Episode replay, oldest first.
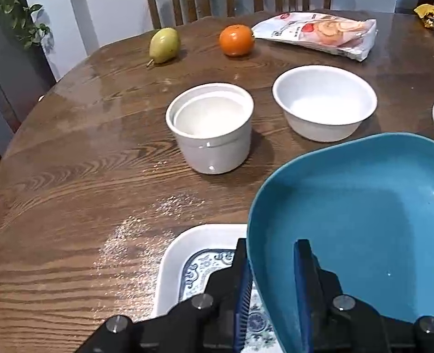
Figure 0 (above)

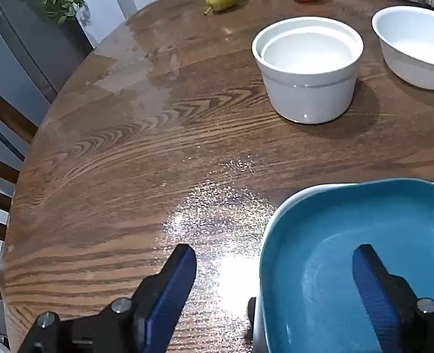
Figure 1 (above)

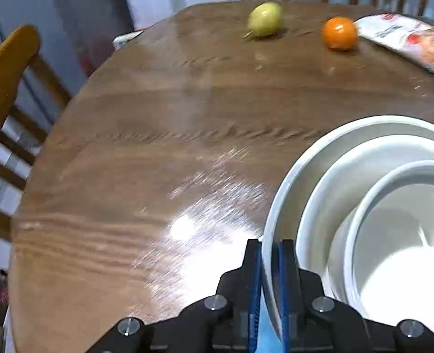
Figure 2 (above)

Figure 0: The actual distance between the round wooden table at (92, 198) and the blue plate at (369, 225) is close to 28.2 centimetres.
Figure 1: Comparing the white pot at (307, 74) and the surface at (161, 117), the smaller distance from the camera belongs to the white pot at (307, 74).
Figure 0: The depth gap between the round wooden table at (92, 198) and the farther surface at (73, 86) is 19.2 centimetres.
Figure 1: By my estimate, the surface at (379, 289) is 7.7 centimetres from the camera.
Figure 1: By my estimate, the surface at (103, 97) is 35.3 centimetres from the camera.
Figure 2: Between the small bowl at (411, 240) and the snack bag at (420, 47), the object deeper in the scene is the snack bag.
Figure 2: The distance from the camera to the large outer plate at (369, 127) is 12.2 centimetres.
